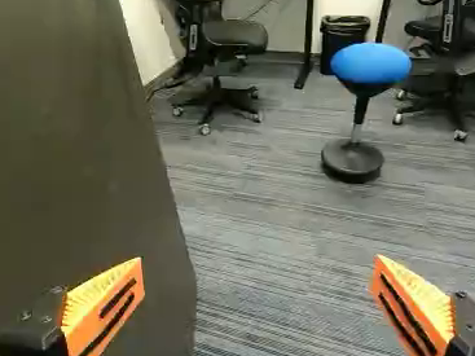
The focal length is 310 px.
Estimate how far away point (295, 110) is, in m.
2.190
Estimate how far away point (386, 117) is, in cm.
205.6
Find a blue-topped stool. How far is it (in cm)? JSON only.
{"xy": [369, 67], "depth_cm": 121.8}
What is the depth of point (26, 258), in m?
0.295
